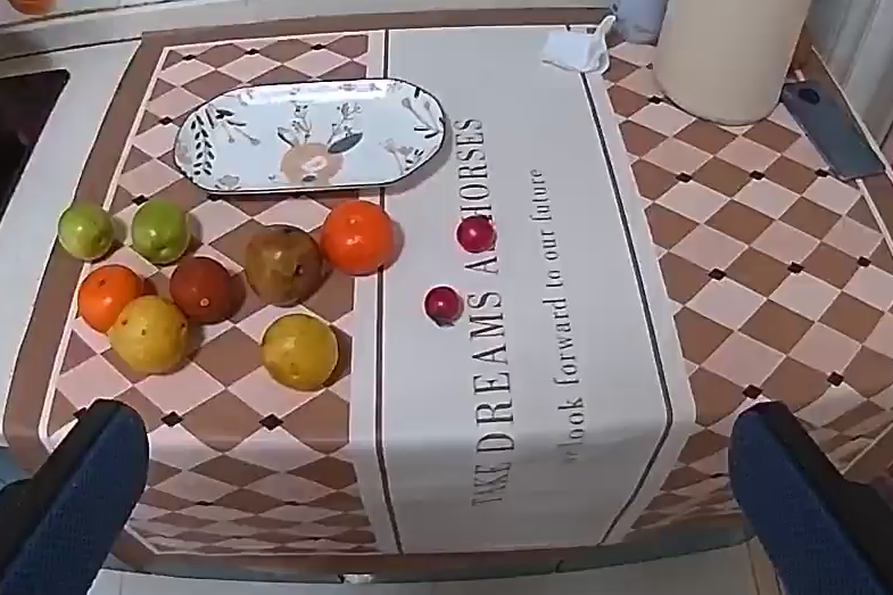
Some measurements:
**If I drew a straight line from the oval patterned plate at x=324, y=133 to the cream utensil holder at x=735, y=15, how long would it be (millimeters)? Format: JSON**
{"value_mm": 435}

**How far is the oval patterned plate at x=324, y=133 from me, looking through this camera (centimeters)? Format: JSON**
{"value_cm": 72.0}

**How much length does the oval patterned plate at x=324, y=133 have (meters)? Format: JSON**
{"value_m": 0.280}

